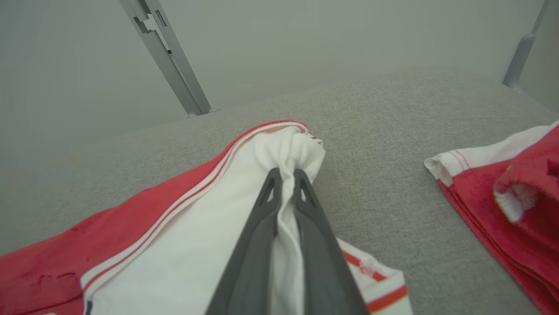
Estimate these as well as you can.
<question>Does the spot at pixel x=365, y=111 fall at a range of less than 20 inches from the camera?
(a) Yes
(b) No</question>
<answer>(a) Yes</answer>
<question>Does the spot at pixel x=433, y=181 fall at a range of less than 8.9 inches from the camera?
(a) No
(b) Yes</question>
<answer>(b) Yes</answer>
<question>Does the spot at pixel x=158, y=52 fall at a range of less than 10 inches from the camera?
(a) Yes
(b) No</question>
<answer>(b) No</answer>
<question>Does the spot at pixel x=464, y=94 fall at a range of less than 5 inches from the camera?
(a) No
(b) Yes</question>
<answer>(a) No</answer>
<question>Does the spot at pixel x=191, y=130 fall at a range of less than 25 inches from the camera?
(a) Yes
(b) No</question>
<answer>(a) Yes</answer>
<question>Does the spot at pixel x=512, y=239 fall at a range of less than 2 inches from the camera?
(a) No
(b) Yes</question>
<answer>(a) No</answer>
